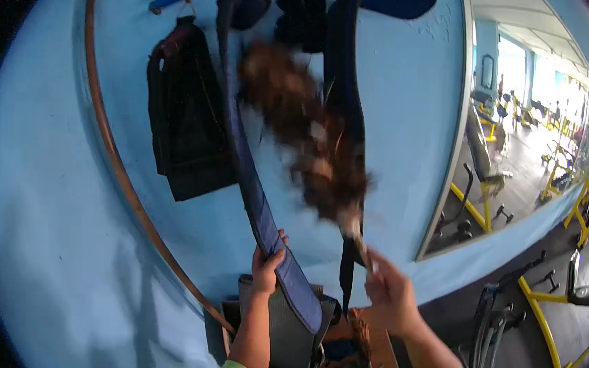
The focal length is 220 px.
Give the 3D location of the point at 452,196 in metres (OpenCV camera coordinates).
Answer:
(1.534, 0.110, 1.694)

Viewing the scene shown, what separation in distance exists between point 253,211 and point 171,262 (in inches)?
15.00

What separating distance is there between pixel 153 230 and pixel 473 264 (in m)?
1.744

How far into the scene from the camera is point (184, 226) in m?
0.591

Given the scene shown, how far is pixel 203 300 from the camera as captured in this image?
0.625m

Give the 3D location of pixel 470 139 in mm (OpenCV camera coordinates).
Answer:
(1648, -444, 1507)

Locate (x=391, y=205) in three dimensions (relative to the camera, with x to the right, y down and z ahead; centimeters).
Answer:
(28.6, 6.2, 59.4)

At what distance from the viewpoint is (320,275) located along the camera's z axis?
73.9 cm

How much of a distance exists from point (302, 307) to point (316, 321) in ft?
0.288

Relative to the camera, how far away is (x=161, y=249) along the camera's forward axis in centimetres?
49.9

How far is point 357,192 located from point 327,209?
0.152ft

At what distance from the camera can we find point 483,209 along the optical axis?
1458 millimetres

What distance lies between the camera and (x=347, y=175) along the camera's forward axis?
0.901ft

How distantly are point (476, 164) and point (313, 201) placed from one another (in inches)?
81.79

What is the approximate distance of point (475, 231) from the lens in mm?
1482

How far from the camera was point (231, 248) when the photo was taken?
0.648 metres

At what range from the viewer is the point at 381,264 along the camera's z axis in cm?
26.0
